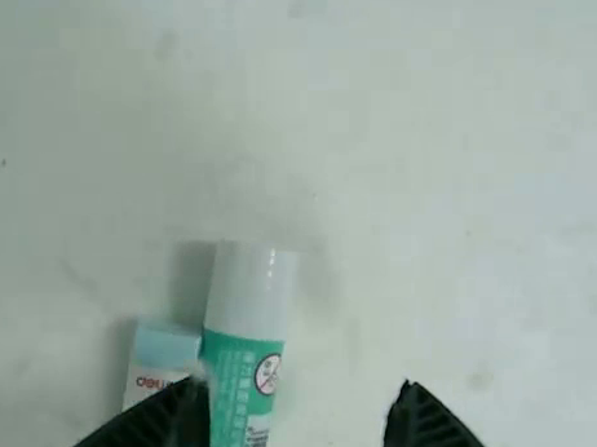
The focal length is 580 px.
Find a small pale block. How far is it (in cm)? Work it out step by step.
Location: (158, 363)
Opposite edges: (128, 363), (191, 373)
Span in pixels = sqrt((191 - 128)**2 + (373 - 363)**2) = 64 px
Actual span ~ 1.5 cm
Distance from the camera = focal length * actual span / span in pixels = 580 * 1.5 / 64 = 13.6 cm
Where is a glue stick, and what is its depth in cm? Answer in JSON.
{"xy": [233, 426], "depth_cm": 13.4}
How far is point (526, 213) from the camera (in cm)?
15.7
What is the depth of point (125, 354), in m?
0.154
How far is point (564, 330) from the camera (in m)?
0.160
